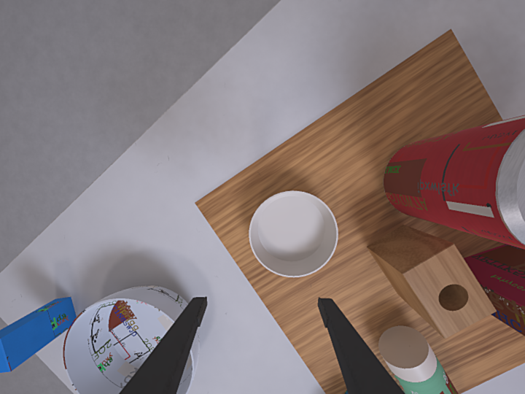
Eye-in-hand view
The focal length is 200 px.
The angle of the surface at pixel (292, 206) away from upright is 90 degrees.
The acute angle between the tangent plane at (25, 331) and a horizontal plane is 90 degrees.
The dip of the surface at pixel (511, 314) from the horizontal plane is 90 degrees.
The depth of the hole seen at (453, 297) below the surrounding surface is 1.8 centimetres.
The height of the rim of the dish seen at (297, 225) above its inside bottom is 2.0 centimetres.
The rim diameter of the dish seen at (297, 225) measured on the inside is 7.8 centimetres.
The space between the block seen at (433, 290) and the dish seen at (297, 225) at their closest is 4.0 centimetres.
